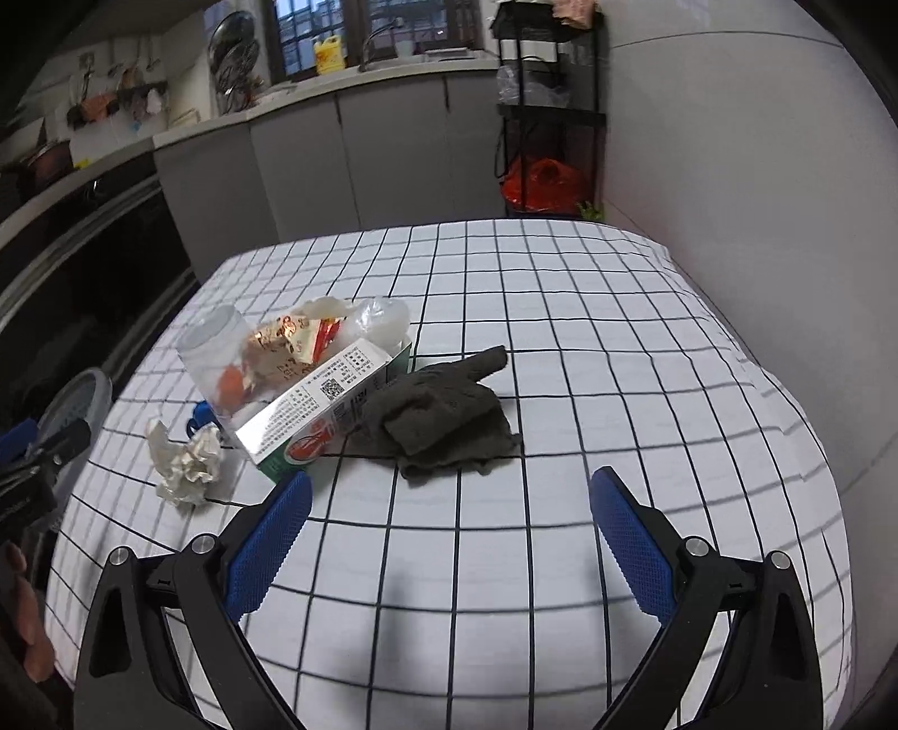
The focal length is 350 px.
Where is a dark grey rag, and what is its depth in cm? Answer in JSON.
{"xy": [435, 419], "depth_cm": 18.3}
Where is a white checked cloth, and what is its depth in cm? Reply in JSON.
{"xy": [466, 599], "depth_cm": 15.0}
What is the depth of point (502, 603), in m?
0.146
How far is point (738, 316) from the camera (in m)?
0.316
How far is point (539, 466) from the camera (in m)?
0.200
